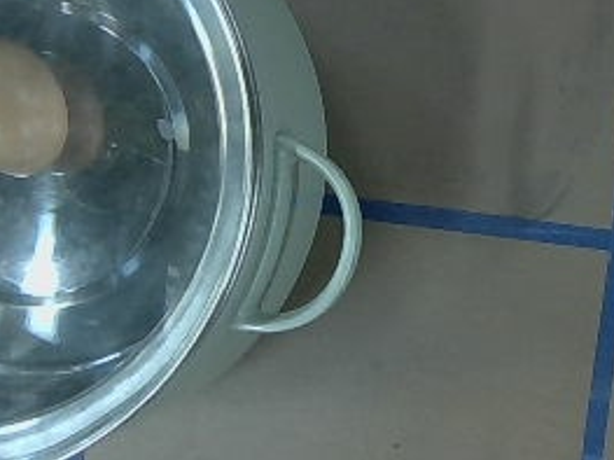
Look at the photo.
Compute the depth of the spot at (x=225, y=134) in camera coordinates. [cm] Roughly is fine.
Approximately 39 centimeters.
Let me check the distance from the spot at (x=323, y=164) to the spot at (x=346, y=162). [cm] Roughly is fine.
Approximately 12 centimeters.
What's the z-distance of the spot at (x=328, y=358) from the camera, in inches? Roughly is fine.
Approximately 21 inches.
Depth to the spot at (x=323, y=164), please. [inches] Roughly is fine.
Approximately 16 inches.
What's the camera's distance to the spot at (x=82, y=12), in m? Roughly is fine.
Approximately 0.48 meters.
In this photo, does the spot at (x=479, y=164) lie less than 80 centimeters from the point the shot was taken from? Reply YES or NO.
YES.
